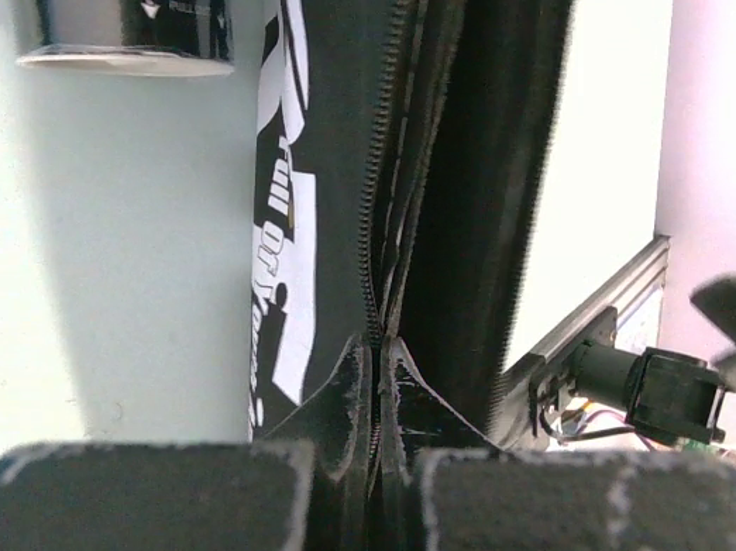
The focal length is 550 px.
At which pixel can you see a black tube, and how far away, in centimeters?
[129,2], 17.5 centimeters

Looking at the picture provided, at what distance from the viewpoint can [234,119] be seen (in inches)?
10.03

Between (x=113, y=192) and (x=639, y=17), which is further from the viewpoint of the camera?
(x=639, y=17)

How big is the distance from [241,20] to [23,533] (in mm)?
255

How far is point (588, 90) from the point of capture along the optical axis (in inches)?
20.27

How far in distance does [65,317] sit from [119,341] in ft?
0.080

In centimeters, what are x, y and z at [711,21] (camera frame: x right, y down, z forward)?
(42.7, -31.6, 66.6)

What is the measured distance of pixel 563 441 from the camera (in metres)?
0.607

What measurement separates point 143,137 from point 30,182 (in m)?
0.046

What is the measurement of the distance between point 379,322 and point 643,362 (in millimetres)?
498

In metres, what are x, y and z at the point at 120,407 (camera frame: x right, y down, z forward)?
(-0.108, 0.058, 0.241)

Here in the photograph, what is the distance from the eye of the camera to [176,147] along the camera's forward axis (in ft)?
0.781

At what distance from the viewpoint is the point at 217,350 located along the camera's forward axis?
0.272m

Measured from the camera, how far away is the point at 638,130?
2.086ft

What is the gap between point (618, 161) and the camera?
605 mm

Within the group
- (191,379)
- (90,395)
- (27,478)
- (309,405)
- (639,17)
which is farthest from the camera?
(639,17)

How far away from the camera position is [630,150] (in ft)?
2.061

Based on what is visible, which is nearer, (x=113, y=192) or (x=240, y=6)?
(x=113, y=192)
